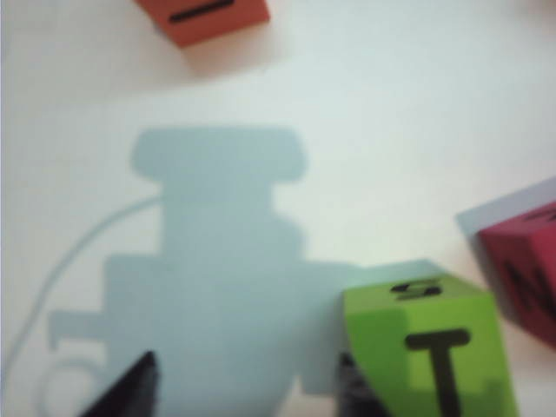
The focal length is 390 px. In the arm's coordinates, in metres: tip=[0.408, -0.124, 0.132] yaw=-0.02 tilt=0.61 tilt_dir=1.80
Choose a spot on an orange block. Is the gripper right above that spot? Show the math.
Orange block: at (189, 22)
Spot straight below the gripper: (298, 304)
Offset right in the picture ≈ -0.051 m
Offset up in the picture ≈ 0.129 m
Picture right, in the arm's axes = (cos(yaw), sin(yaw)) = (cos(-0.02), sin(-0.02)) = (1.000, -0.020)
Picture up, in the arm's axes = (-sin(yaw), cos(yaw)) = (0.020, 1.000)
Move = offset right × picture right + offset up × picture up = -0.051 × (1.000, -0.020) + 0.129 × (0.020, 1.000) = (-0.048, 0.130) m
Target = tip + move = (0.408, -0.124) + (-0.048, 0.130) = (0.360, 0.006) m
Distance to move = √((-0.048)² + 0.130²) = 0.139 m
Lined up (within 0.02 m)? 0.139 ≥ 0.02, so no
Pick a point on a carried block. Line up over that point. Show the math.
Carried block: at (426, 340)
Spot straight below the gripper: (298, 304)
Offset right in the picture ≈ 0.049 m
Offset up in the picture ≈ -0.001 m
Picture right, in the arm's axes = (cos(yaw), sin(yaw)) = (cos(-0.02), sin(-0.02)) = (1.000, -0.020)
Picture up, in the arm's axes = (-sin(yaw), cos(yaw)) = (0.020, 1.000)
Move = offset right × picture right + offset up × picture up = 0.049 × (1.000, -0.020) + (-0.001) × (0.020, 1.000) = (0.049, -0.002) m
Target = tip + move = (0.408, -0.124) + (0.049, -0.002) = (0.457, -0.126) m
Distance to move = √(0.049² + (-0.002)²) = 0.049 m
Lined up before moving (within 0.02 m)? 0.049 ≥ 0.02, so no
